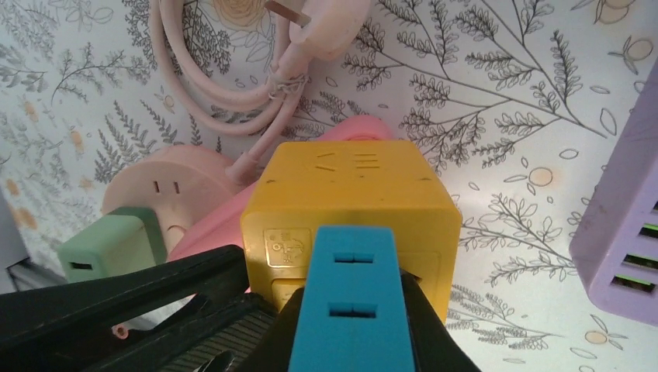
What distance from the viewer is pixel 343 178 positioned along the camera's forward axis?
0.333ft

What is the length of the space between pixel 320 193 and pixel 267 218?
16 mm

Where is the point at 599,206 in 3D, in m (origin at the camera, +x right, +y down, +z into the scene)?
(0.108, 0.007, 0.132)

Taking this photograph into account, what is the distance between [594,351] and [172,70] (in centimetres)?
28.4

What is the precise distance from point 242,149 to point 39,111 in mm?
216

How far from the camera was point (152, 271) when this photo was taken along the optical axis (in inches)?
3.90

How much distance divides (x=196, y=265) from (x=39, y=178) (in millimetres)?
347

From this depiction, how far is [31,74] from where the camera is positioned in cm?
27.0

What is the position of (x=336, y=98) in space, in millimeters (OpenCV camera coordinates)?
(3, -47, 171)

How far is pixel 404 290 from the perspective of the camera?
3.22 inches

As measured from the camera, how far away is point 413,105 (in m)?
0.156

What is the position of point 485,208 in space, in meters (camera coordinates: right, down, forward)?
(0.075, 0.010, 0.161)

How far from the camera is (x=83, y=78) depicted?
9.68 inches

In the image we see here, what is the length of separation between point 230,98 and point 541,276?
193mm

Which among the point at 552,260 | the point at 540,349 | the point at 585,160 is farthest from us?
the point at 540,349

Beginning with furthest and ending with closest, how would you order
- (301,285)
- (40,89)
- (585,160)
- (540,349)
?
(40,89)
(540,349)
(585,160)
(301,285)

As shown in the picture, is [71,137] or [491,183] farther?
[71,137]

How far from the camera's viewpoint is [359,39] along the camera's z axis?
0.155 meters

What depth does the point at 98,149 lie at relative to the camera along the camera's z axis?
273 mm

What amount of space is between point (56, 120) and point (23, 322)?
26.4 centimetres

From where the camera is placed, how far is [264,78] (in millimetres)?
183

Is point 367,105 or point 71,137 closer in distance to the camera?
point 367,105

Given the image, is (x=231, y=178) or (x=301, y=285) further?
(x=231, y=178)
